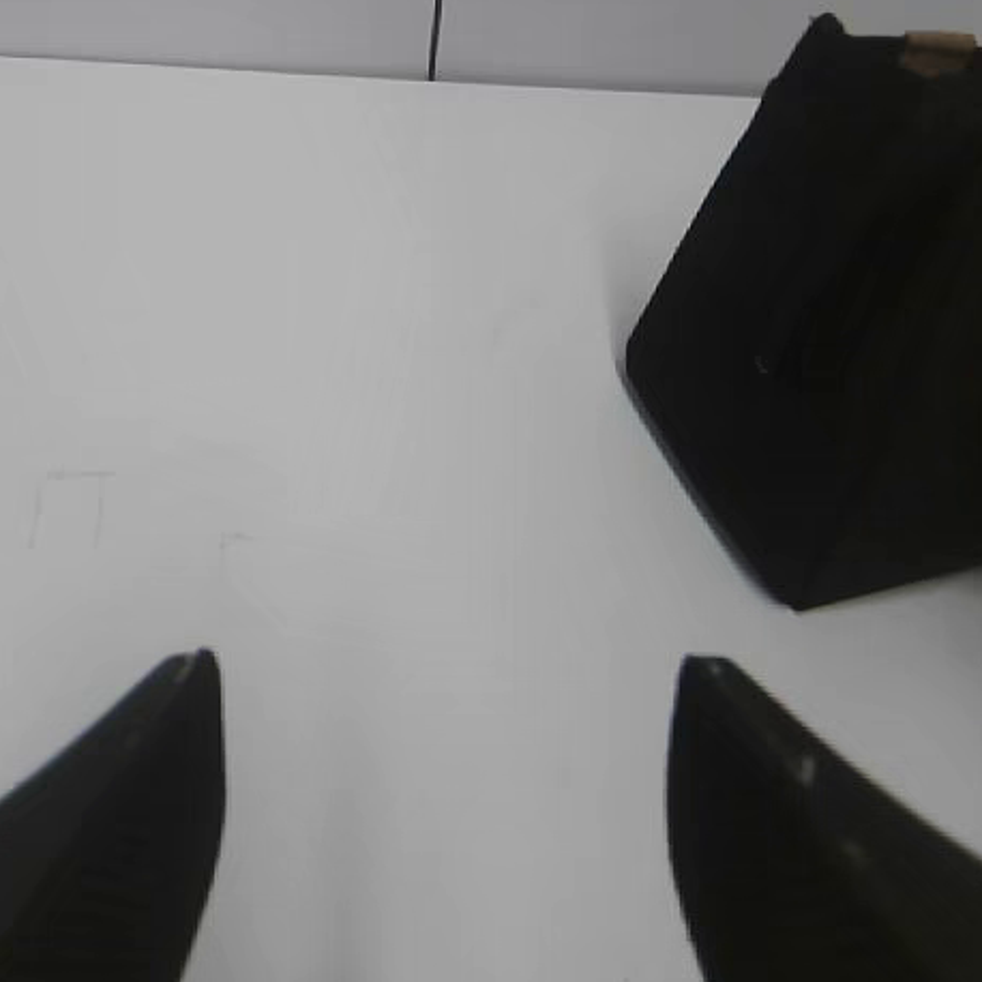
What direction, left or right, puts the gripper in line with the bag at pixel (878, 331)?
right
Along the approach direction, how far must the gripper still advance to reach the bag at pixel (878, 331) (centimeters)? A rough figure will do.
24cm
